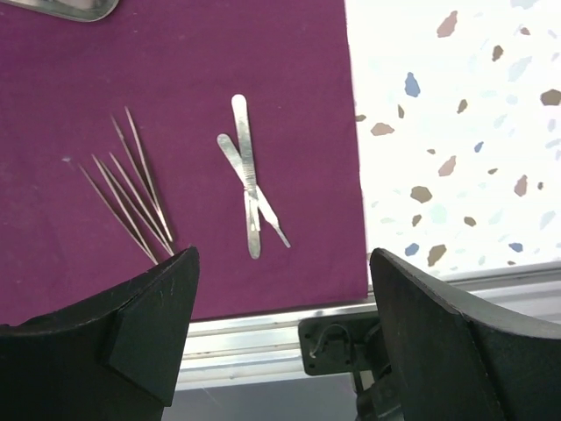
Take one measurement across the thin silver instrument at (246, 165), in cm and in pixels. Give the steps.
True size ≈ 15.6 cm
Edge pixels: (238, 94), (257, 257)
Apparent size = √((257 - 238)² + (257 - 94)²) = 164 px
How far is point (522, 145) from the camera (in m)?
0.309
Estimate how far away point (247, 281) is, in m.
0.357
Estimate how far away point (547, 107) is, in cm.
29.9
